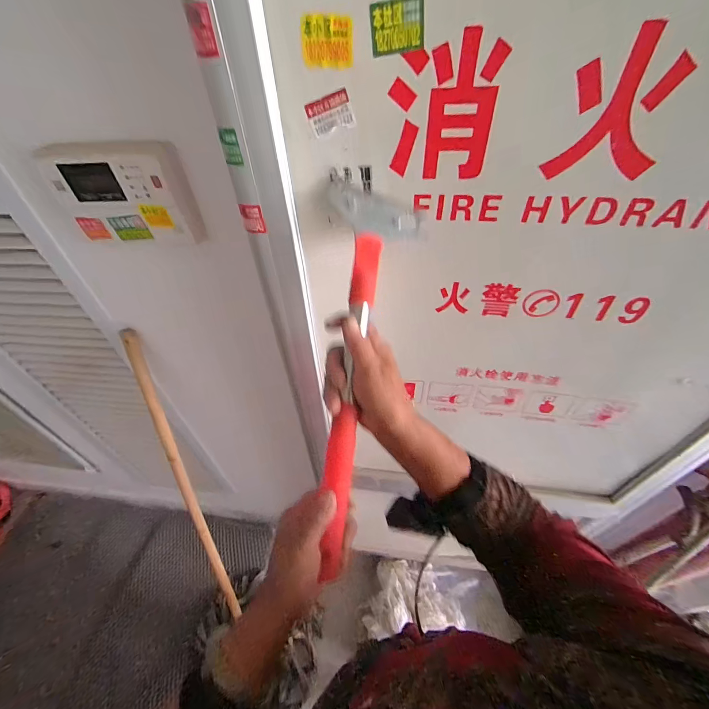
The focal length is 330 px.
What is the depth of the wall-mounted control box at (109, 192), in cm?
45.2
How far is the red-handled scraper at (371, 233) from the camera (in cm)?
33.5
